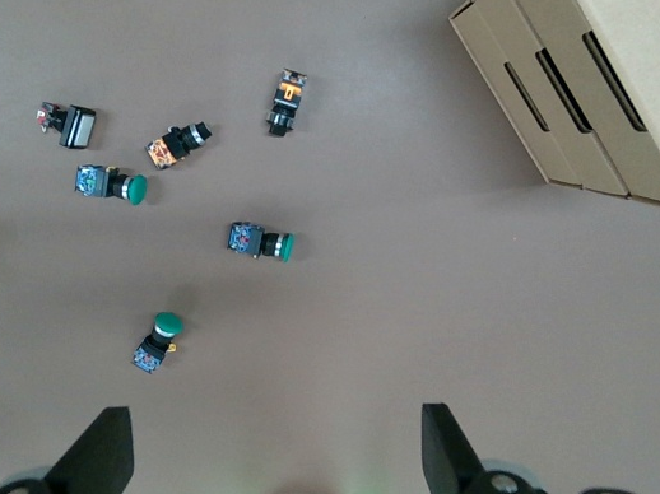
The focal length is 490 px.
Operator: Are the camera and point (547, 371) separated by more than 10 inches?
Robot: yes
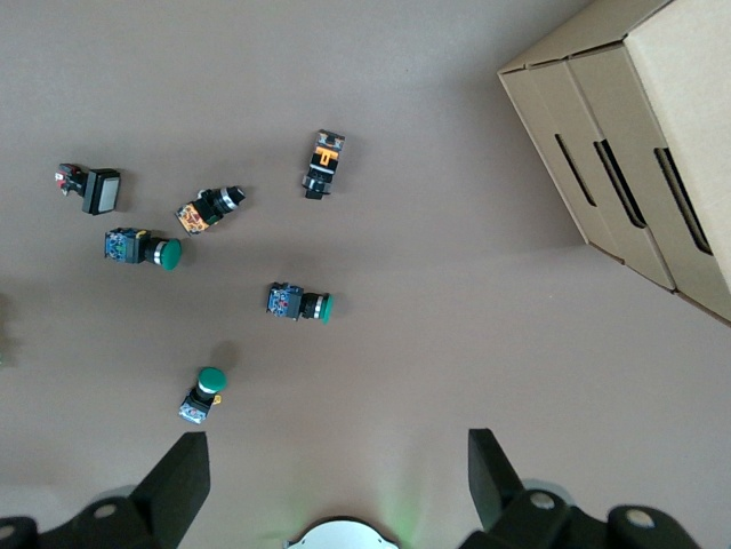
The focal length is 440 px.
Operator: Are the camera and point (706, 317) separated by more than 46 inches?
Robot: no
